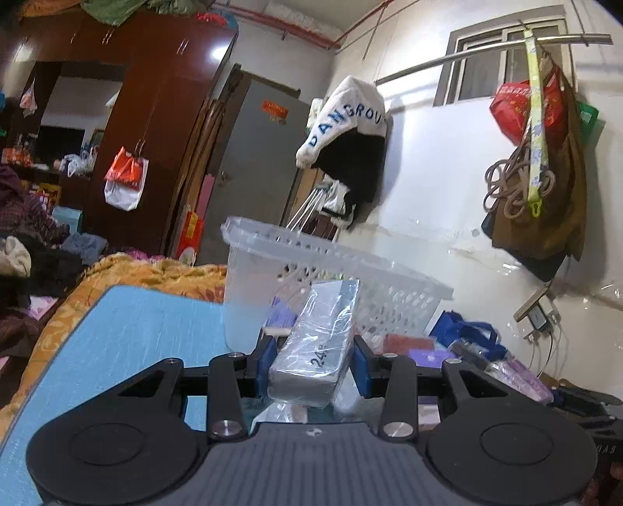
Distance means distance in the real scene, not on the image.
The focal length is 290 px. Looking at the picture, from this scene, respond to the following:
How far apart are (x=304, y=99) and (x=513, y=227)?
2764 mm

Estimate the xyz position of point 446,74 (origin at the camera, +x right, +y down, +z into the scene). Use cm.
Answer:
(70.3, -105.1, 111.9)

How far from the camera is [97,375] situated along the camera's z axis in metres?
0.176

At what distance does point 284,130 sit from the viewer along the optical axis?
101.36 inches

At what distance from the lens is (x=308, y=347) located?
133mm

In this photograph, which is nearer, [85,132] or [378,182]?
[378,182]

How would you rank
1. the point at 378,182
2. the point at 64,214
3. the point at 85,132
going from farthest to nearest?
the point at 85,132
the point at 64,214
the point at 378,182

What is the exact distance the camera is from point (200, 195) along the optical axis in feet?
8.120

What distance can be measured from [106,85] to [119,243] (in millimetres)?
1647

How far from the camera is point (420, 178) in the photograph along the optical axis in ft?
3.951

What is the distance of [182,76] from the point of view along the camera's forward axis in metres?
1.799

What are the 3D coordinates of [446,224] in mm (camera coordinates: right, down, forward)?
(523, -200, 1029)

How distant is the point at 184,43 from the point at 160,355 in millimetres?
2665

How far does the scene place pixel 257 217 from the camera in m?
2.760

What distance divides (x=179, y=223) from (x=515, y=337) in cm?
250.3

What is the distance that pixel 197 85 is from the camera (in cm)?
187.8

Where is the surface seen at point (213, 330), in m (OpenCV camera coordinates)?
(-0.117, 0.064, 0.329)

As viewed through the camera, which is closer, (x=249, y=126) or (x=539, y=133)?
(x=539, y=133)

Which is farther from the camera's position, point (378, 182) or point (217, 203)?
point (217, 203)

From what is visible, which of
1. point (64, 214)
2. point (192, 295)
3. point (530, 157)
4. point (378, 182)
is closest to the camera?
point (530, 157)

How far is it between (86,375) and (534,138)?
2.769 feet

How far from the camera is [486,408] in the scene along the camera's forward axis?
5.9 cm

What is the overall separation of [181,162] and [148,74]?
2.890 feet
